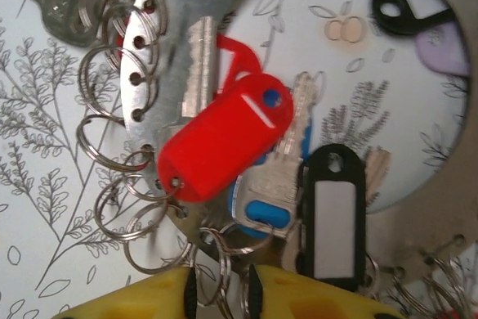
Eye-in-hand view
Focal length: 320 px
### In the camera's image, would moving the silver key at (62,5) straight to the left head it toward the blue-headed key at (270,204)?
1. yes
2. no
2. no

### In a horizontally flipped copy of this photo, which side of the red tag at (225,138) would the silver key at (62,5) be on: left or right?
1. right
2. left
1. right

